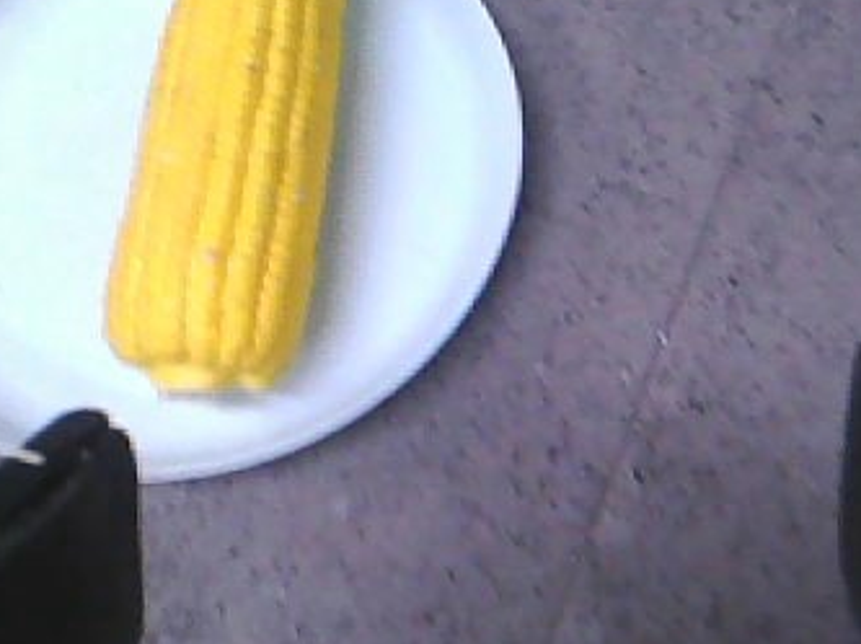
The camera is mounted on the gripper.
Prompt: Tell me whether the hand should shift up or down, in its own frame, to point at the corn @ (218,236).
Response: down

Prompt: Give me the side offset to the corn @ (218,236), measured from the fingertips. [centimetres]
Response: 6.5 left

